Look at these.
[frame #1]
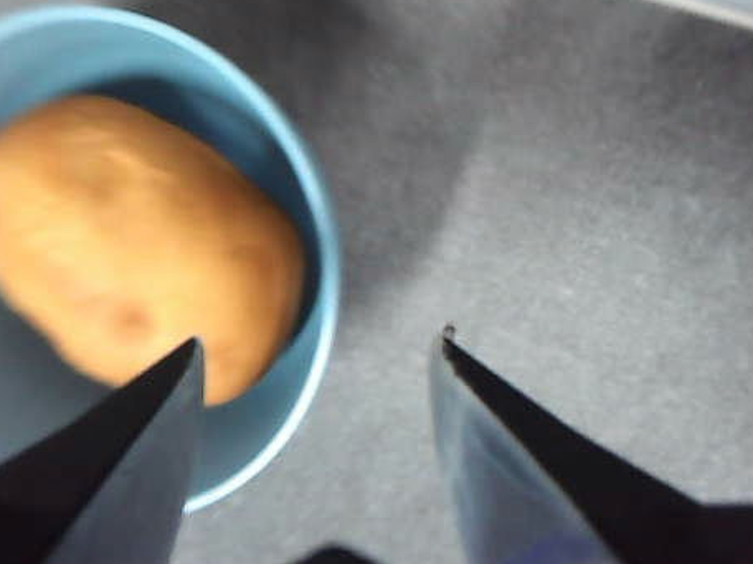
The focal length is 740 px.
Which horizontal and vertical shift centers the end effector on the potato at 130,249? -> Jog 44 millimetres left and 4 millimetres up.
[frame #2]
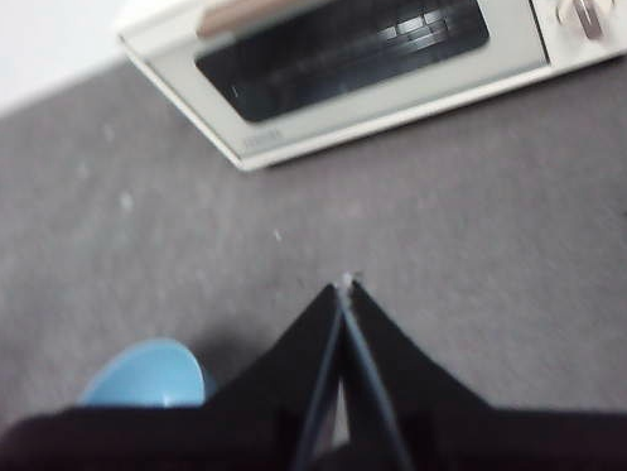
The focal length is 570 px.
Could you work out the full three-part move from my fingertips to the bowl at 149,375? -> 149 millimetres left, 218 millimetres down and 236 millimetres forward, relative to the hand.
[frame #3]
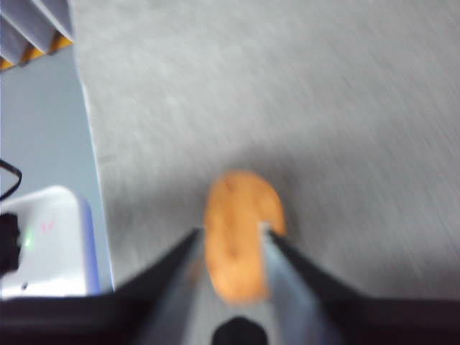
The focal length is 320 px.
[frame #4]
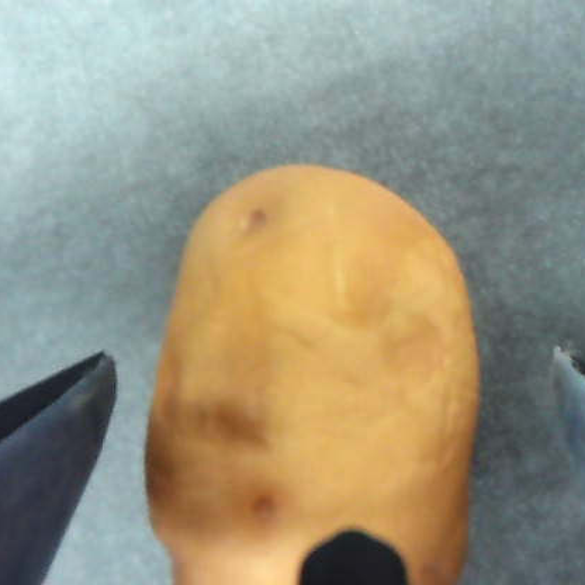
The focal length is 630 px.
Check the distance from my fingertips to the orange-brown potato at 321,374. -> Something like 39 millimetres.
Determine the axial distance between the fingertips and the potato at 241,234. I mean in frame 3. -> Approx. 74 millimetres.
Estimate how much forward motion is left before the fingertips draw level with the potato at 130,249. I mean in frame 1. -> The potato at 130,249: 38 millimetres.
